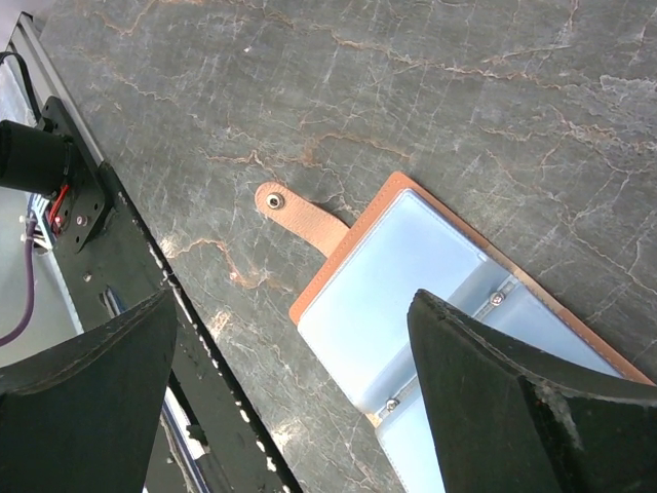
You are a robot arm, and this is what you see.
I want to know how far the point at (580,259) is from the camera. Answer: Approximately 18.7 cm.
Which is the more faraway one, the point at (318,452) or the point at (393,463)? Answer: The point at (318,452).
Could you estimate how far the point at (375,324) is from the camera? Answer: Approximately 21.8 cm.
How far from the camera would you say the point at (233,426) is? Answer: Approximately 28.0 cm.
which is deeper the point at (53,386) or the point at (592,274) Answer: The point at (592,274).
